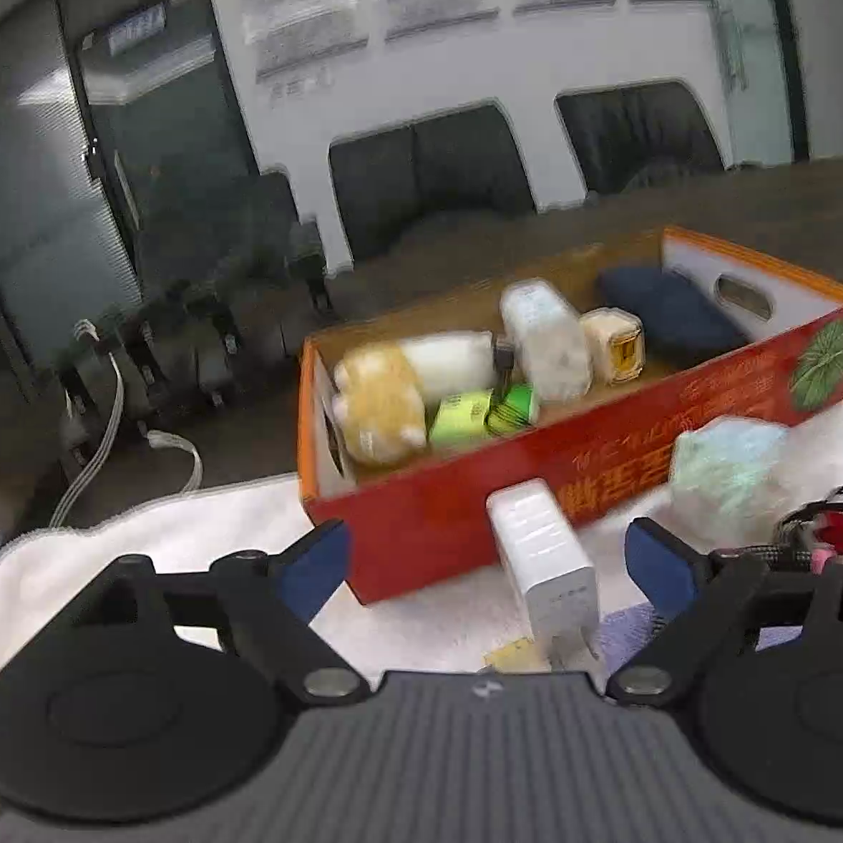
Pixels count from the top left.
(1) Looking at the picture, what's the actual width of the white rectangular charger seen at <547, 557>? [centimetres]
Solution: 3.0 cm.
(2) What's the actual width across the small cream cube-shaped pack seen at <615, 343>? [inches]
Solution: 1.6 in.
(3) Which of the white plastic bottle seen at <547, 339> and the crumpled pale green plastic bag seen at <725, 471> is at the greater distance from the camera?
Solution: The white plastic bottle.
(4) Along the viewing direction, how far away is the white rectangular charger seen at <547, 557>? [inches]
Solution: 7.7 in.
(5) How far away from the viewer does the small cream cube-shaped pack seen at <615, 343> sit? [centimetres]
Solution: 36.2 cm.
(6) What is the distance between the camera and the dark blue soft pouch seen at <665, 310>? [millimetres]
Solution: 373 mm.
